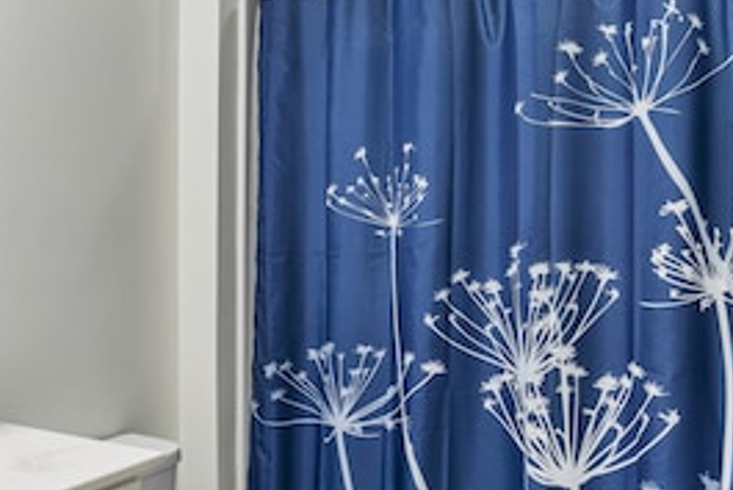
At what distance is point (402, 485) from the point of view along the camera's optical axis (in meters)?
1.89

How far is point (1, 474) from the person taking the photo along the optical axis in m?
1.12

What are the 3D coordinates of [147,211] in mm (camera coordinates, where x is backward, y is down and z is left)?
(-1946, -83, 539)

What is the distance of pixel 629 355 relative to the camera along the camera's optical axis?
5.51 feet

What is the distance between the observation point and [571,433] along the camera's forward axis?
5.63 feet

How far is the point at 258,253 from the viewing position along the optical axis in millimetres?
2040

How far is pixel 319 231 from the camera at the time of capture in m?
1.97

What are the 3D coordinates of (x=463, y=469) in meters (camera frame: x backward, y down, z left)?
(-1.83, 0.49, -0.21)

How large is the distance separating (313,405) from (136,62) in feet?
3.05

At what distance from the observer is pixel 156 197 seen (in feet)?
6.48

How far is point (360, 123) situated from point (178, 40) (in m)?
0.53

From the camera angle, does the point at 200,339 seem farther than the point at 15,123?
Yes

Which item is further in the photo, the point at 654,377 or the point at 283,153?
the point at 283,153

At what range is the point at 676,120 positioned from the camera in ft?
5.37

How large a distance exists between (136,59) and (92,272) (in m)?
0.52

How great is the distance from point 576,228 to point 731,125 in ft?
1.13

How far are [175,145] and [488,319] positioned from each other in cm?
89

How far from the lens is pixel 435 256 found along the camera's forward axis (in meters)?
1.84

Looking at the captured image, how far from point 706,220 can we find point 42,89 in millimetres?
1358

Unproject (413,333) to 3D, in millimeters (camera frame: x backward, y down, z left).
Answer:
(-1866, 198, -100)
